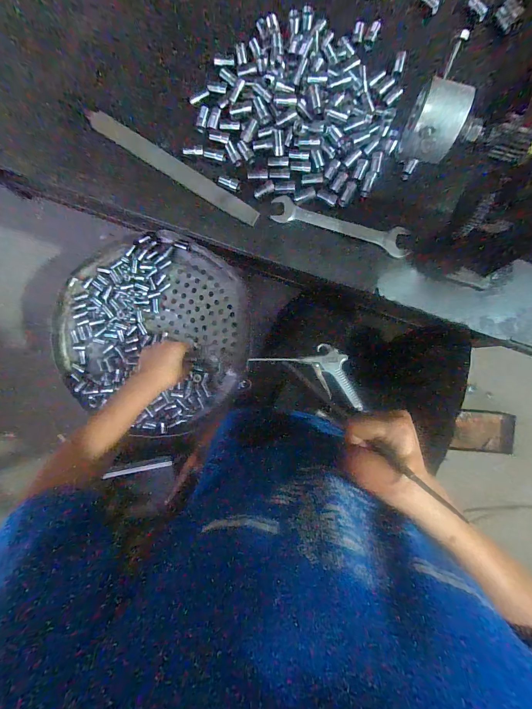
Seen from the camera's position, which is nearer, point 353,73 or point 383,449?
point 383,449

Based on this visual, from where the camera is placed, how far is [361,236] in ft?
1.26

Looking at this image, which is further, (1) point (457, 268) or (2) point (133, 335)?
(2) point (133, 335)

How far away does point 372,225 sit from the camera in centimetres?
38.0

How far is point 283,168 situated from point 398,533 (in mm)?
417

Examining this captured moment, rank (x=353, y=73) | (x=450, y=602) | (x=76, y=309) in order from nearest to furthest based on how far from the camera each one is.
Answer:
1. (x=450, y=602)
2. (x=353, y=73)
3. (x=76, y=309)

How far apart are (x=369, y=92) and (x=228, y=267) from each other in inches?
13.16

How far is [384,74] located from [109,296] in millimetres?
560

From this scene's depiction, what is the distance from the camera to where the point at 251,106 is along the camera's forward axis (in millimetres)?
370

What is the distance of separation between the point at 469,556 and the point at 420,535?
53 millimetres

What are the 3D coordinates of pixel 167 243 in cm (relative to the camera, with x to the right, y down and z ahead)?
(-19.5, -22.1, 59.5)

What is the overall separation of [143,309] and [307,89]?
44.9 cm

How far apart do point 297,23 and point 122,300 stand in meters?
0.50

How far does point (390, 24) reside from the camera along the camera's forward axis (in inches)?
14.94

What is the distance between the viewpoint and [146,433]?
0.57 metres

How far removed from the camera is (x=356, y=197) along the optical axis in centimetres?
37.5

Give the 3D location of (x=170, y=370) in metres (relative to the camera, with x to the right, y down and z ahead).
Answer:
(-0.157, 0.026, 0.495)

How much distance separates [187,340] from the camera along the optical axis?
60.8 cm

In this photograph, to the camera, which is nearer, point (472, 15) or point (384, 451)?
point (384, 451)

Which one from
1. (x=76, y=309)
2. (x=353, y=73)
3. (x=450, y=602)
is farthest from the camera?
(x=76, y=309)

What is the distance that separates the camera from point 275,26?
371 mm

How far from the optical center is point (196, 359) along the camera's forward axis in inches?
23.48

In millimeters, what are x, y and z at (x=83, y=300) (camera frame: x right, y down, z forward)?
(-366, -108, 598)
